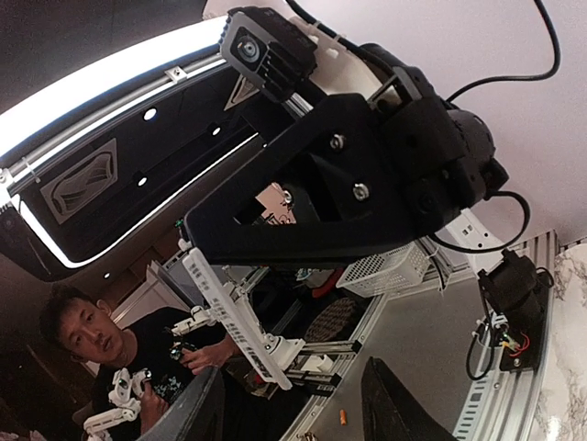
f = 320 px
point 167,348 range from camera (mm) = 895
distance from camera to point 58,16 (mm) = 1263
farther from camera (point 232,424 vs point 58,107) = point 232,424
